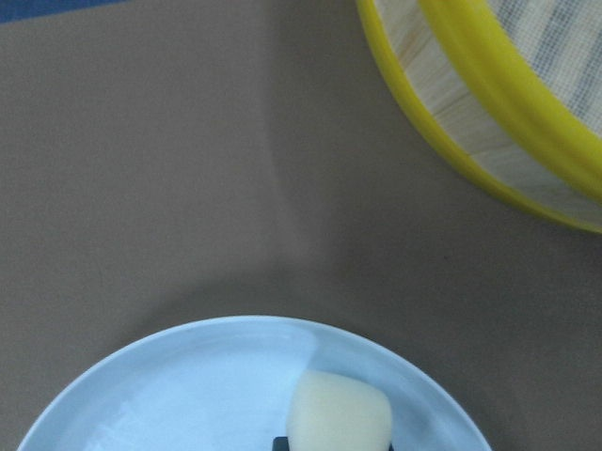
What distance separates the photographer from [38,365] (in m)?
0.17

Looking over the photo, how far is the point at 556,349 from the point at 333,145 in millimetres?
109

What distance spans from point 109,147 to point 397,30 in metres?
0.11

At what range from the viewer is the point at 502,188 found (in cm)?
14.7

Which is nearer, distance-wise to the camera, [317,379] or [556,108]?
[556,108]

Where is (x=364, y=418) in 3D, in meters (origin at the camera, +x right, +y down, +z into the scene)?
(0.007, 0.060, 0.142)

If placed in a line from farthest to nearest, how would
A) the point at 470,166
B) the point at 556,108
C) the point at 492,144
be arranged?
the point at 470,166, the point at 492,144, the point at 556,108

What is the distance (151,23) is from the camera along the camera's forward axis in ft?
0.53

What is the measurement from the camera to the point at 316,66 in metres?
0.16

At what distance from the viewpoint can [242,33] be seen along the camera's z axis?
0.16 metres

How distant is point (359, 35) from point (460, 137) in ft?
0.18

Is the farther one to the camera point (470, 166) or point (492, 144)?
point (470, 166)

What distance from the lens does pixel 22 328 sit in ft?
0.55

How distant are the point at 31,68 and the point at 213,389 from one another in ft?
0.43

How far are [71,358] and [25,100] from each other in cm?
9.4

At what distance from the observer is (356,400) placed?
0.15 m

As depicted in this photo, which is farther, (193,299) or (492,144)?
(193,299)

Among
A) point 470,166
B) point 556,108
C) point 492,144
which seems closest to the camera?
point 556,108

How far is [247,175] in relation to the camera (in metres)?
0.16

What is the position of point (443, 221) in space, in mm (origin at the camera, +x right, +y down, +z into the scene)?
(37, -1, 164)

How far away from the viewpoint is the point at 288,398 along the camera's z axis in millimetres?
162

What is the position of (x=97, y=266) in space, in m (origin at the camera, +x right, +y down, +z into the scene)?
(-0.087, 0.015, 0.165)

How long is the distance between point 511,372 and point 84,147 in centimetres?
17.3
